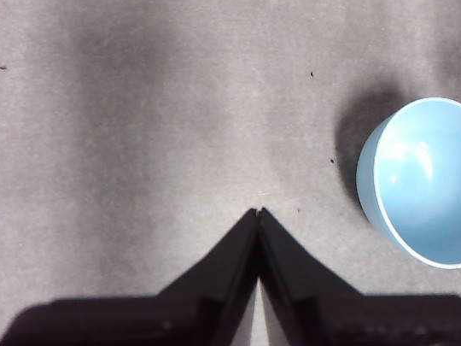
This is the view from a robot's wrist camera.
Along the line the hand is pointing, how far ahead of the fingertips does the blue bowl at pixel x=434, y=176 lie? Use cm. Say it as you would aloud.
Eighteen centimetres
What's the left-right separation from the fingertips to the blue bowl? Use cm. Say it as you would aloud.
Right: fifteen centimetres
